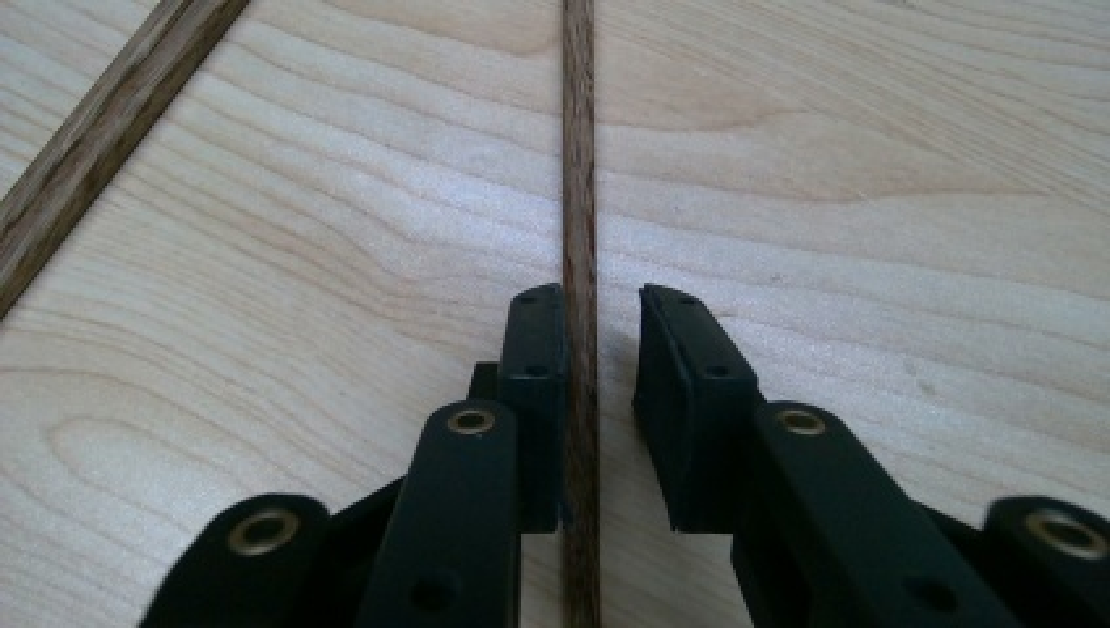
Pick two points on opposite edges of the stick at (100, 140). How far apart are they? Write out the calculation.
True size ≈ 1.4 cm
Edge pixels: (70, 117), (123, 159)
Size in pixels = √((123 − 70)² + (159 − 117)²) = 68 px
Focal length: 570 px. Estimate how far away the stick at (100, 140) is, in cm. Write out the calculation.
Depth = focal length × true size ÷ size in pixels = 570 × 1.4 ÷ 68 = 11.7 cm
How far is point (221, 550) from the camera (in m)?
0.052
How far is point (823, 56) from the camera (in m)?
0.137
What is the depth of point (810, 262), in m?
0.121
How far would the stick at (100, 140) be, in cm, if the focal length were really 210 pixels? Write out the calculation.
Depth = focal length × true size ÷ size in pixels = 210 × 1.4 ÷ 68 = 4.3 cm
